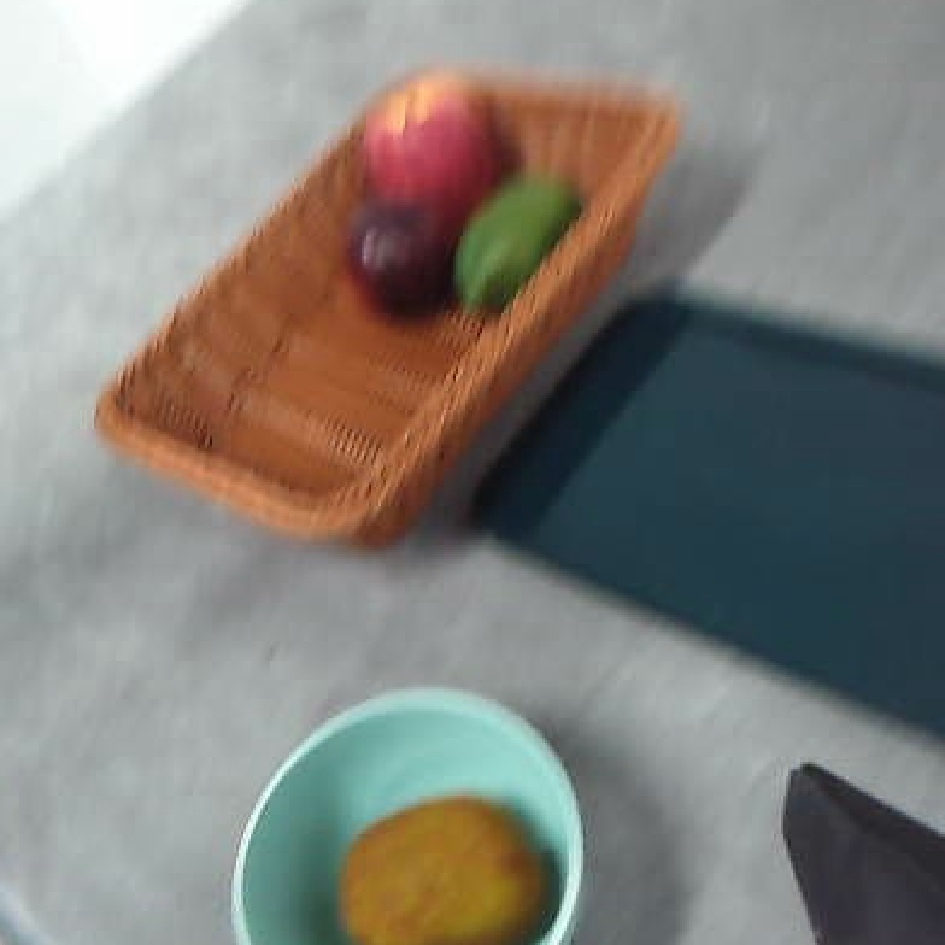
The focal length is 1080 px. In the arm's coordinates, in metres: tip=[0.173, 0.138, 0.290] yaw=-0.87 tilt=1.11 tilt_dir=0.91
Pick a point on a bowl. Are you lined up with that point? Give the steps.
Bowl: at (411, 775)
Where the gripper would land, going straight down: below the image
Error right in the image ≈ -0.089 m
Error up in the image ≈ 0.142 m
Image right, in the arm's axes = (cos(yaw), sin(yaw)) = (cos(-0.87), sin(-0.87)) = (0.645, -0.764)
Image up, in the arm's axes = (-sin(yaw), cos(yaw)) = (0.764, 0.645)
Move = error right × image right + error up × image up = -0.089 × (0.645, -0.764) + 0.142 × (0.764, 0.645) = (0.051, 0.160) m
Goal = tip + move = (0.173, 0.138) + (0.051, 0.160) = (0.224, 0.298) m
Length of the move = √(0.051² + 0.160²) = 0.168 m
Lined up (within 0.02 m)? 0.168 ≥ 0.02, so no
